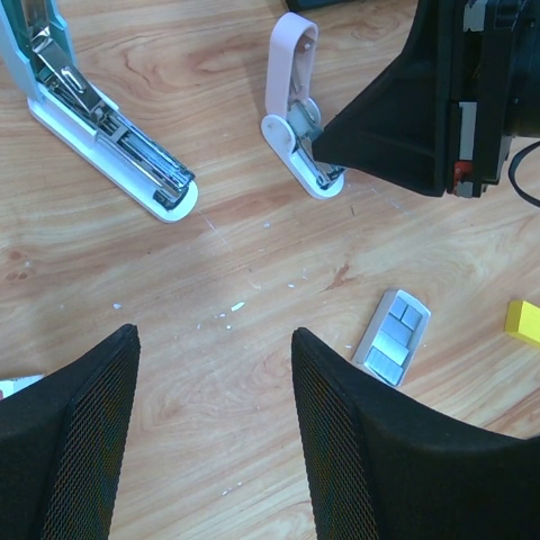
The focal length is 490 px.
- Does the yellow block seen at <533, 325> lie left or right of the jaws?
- Right
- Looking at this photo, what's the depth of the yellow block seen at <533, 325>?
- 34.7 cm
